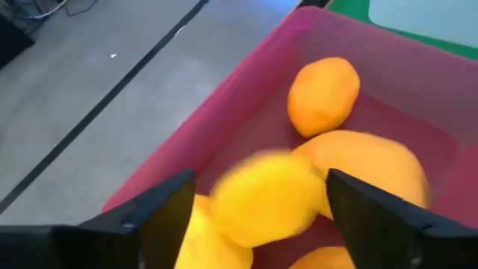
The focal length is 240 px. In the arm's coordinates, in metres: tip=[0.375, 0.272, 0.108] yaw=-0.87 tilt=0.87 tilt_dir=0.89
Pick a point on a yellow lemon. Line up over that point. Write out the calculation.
Yellow lemon: at (269, 198)
Going straight down, the gripper lands at: (272, 197)
Error right in the picture ~ -0.001 m
Error up in the picture ~ 0.001 m
Picture right, in the arm's axes = (cos(yaw), sin(yaw)) = (cos(-0.87), sin(-0.87)) = (0.645, -0.764)
Picture up, in the arm's axes = (-sin(yaw), cos(yaw)) = (0.764, 0.645)
Move = error right * picture right + error up * picture up = -0.001 * (0.645, -0.764) + 0.001 * (0.764, 0.645) = (0.000, 0.001) m
Target = tip + move = (0.375, 0.272) + (0.000, 0.001) = (0.375, 0.273) m
Length of the move = sqrt(0.000**2 + 0.001**2) = 0.001 m
Lined up before the move (within 0.02 m)? 0.001 < 0.02, so yes
